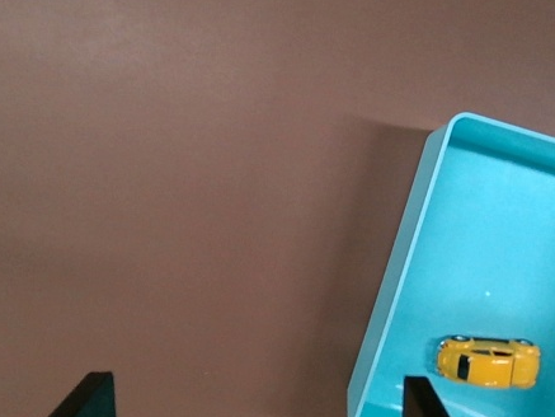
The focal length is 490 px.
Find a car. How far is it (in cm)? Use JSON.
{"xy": [489, 362], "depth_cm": 48.9}
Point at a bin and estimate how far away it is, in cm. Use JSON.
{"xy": [396, 270], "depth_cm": 44.2}
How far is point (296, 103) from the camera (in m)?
0.50
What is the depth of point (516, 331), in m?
0.52
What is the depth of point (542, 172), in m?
0.50
